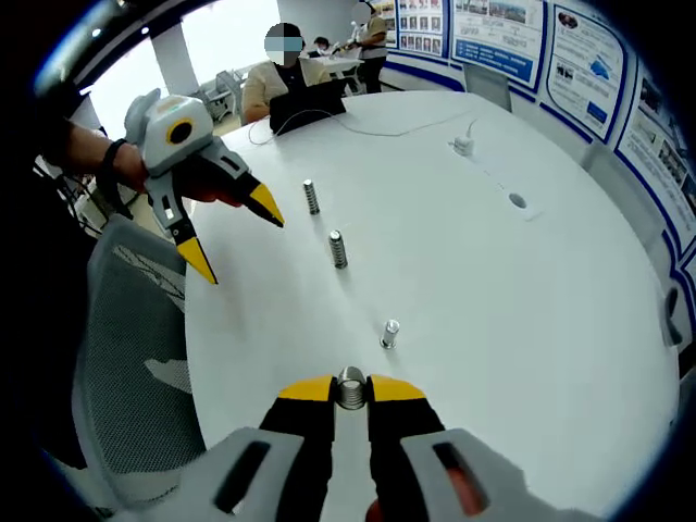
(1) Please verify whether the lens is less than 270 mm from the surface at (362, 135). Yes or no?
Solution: no
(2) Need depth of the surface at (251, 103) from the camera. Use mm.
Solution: 818 mm
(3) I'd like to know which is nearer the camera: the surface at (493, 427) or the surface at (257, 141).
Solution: the surface at (493, 427)
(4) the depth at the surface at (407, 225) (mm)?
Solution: 317 mm
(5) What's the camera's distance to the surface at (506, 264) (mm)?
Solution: 271 mm
